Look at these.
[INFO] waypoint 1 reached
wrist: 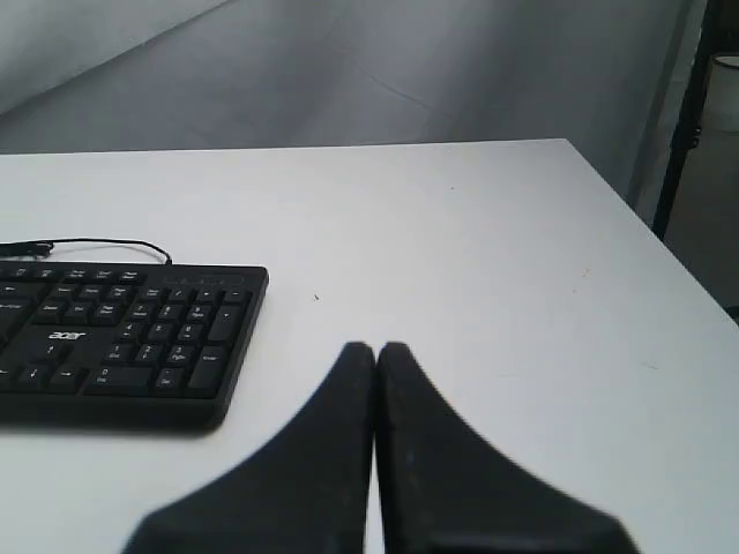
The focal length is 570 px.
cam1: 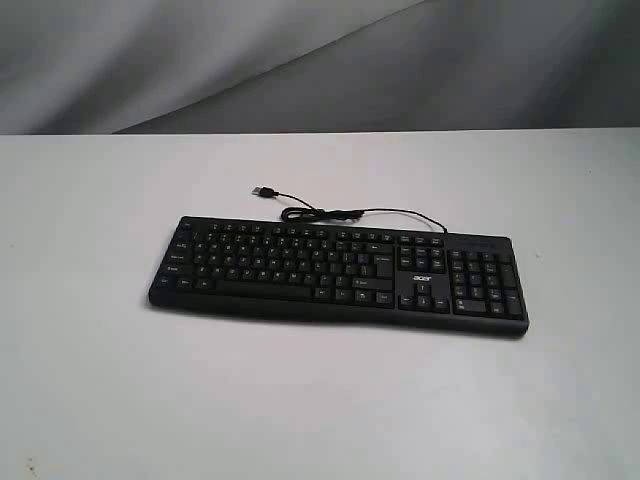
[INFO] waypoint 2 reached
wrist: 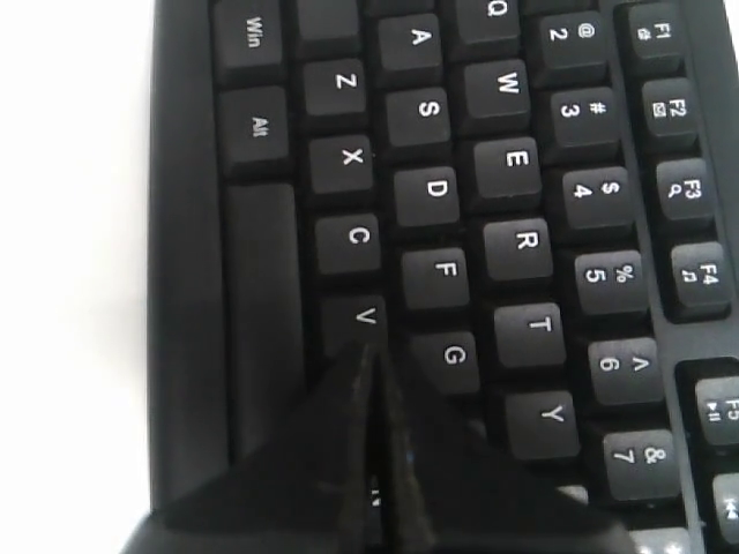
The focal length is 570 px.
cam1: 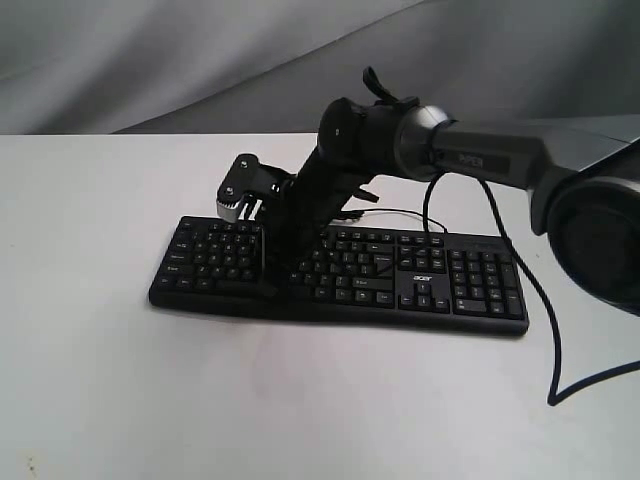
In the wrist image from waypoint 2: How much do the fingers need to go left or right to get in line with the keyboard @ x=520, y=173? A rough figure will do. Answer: 0.03 m to the right.
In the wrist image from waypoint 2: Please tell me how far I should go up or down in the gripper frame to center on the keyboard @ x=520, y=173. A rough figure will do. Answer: Target offset 0.05 m up.
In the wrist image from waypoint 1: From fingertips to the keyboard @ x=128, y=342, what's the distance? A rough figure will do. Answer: It's 0.28 m.
